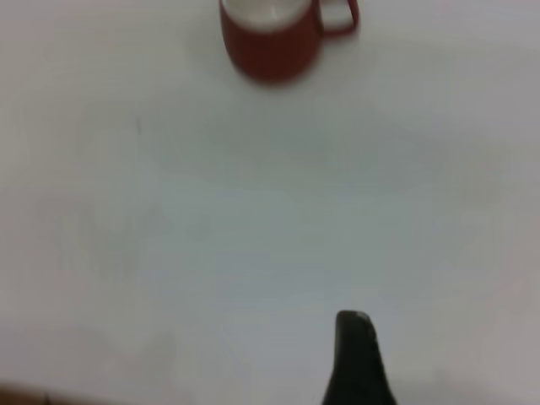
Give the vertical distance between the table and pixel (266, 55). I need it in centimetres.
Measured up from the table, pixel (266, 55) is at 5.8cm.
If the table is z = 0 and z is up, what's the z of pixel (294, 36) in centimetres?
Measured up from the table, pixel (294, 36) is at 7.3cm.
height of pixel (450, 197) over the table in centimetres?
Measured up from the table, pixel (450, 197) is at 0.0cm.
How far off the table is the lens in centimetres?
The lens's height over the table is 43.8cm.
